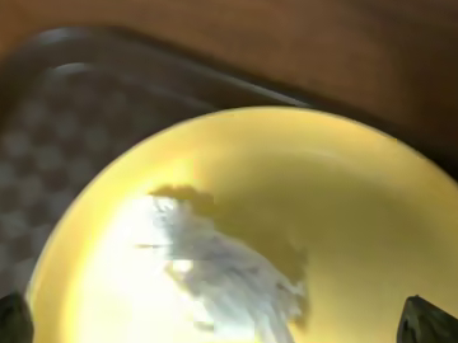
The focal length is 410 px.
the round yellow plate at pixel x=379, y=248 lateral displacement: Right by 6.6 cm.
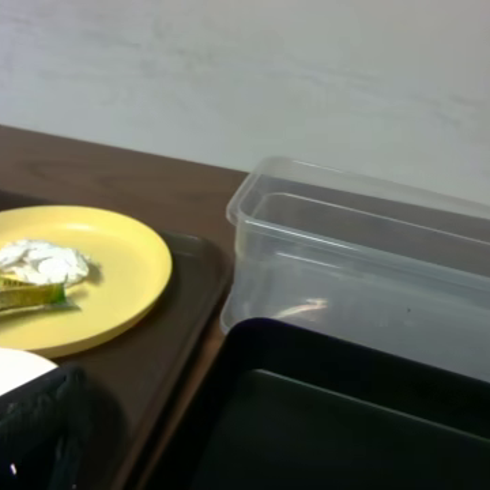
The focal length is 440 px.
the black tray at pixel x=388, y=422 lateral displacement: Right by 5.7 cm.
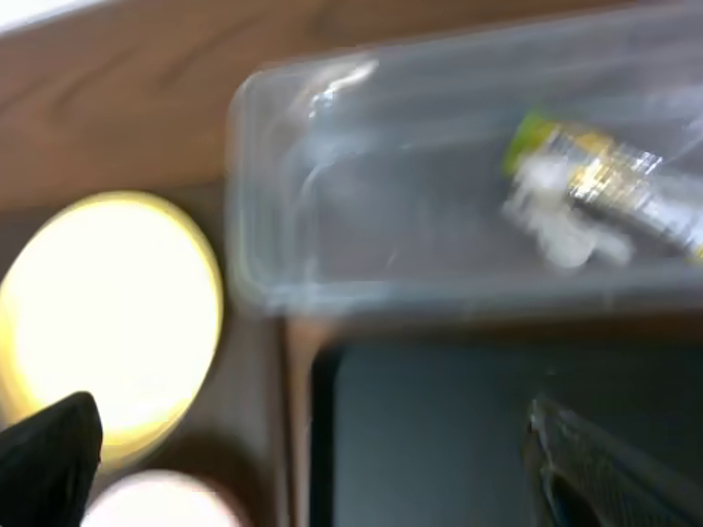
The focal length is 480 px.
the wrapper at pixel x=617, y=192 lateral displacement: Right by 17.9 cm.
